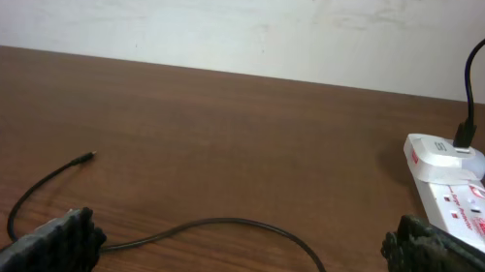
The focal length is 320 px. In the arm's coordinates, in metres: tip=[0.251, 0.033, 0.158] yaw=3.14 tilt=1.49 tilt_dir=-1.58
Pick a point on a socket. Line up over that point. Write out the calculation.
Socket: pixel (459, 200)
Spot straight below the gripper: below the picture
Offset right in the picture ≈ 0.217 m
Offset up in the picture ≈ 0.164 m
Picture right, in the arm's axes = (cos(yaw), sin(yaw)) = (cos(3.14), sin(3.14)) = (-1.000, 0.002)
Picture up, in the arm's axes = (-sin(yaw), cos(yaw)) = (-0.002, -1.000)
Move = offset right × picture right + offset up × picture up = 0.217 × (-1.000, 0.002) + 0.164 × (-0.002, -1.000) = (-0.217, -0.164) m
Goal = tip + move = (0.251, 0.033) + (-0.217, -0.164) = (0.034, -0.131) m
Distance to move = √((-0.217)² + (-0.164)²) = 0.272 m
Lined up before moving (within 0.02 m)? 0.272 ≥ 0.02, so no
